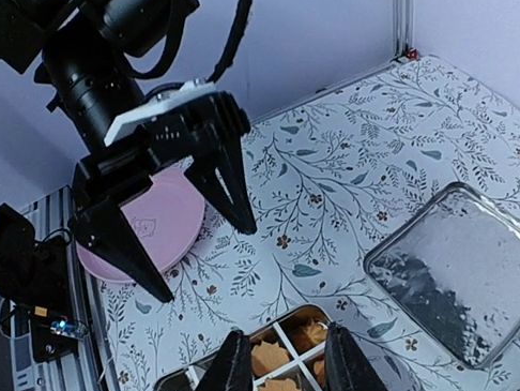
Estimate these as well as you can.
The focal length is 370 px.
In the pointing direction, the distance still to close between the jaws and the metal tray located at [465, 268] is 212 millimetres.
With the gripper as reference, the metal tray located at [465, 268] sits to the right.
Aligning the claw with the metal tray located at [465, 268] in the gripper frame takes 206 millimetres to the right and 181 millimetres down.
